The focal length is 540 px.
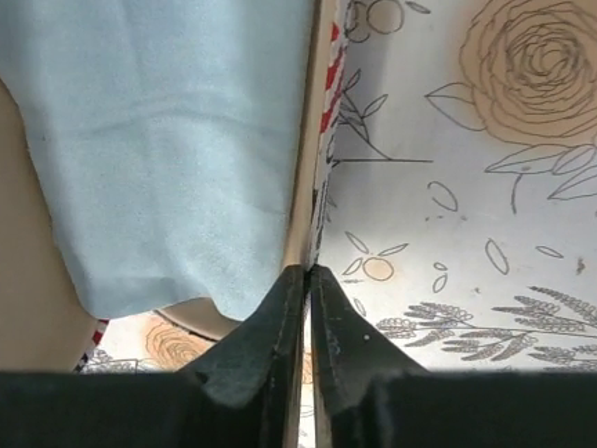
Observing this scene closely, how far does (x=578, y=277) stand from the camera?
146mm

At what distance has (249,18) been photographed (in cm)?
11.6

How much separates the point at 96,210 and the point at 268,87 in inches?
2.79

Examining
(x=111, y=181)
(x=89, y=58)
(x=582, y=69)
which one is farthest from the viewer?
(x=111, y=181)

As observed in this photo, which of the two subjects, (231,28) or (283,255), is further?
(283,255)

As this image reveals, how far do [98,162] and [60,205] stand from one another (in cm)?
2.0

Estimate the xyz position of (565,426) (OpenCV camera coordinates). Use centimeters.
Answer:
(1.5, 1.2, 3.1)

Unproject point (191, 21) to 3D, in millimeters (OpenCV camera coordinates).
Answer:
(-24, -45, 120)

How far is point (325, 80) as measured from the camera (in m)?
0.112

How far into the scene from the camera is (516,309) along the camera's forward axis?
0.160 meters

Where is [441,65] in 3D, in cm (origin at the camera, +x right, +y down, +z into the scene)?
(3.3, -3.6, 12.2)

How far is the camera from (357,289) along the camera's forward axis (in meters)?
0.173

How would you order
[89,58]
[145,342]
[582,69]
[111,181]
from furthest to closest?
[145,342], [111,181], [89,58], [582,69]

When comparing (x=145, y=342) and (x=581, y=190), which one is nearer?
(x=581, y=190)

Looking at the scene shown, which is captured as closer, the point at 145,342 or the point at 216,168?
the point at 216,168

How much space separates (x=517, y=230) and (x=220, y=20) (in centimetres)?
9.2

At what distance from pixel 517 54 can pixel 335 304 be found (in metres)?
0.067

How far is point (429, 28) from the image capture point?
0.118 meters

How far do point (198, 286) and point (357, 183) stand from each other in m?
0.063

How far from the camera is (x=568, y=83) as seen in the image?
11.6 centimetres

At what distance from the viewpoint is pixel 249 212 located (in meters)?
0.146

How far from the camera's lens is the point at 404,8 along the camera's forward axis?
4.60 inches

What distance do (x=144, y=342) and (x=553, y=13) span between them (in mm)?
189
